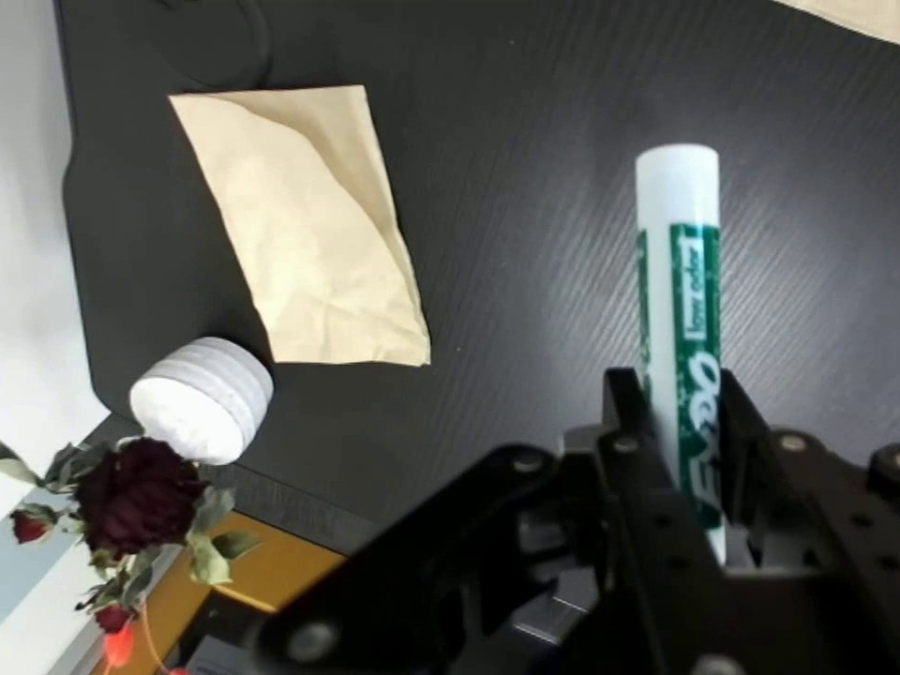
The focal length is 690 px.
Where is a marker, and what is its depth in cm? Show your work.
Location: (675, 167)
Opposite edges: (642, 354), (719, 353)
Apparent size = sqrt((719 - 642)^2 + (354 - 353)^2) = 77 px
Actual size ≈ 1.7 cm
Distance from the camera = focal length * actual size / apparent size = 690 * 1.7 / 77 = 15.2 cm
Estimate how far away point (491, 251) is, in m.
0.363
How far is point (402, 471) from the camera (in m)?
0.503
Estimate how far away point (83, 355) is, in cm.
51.2
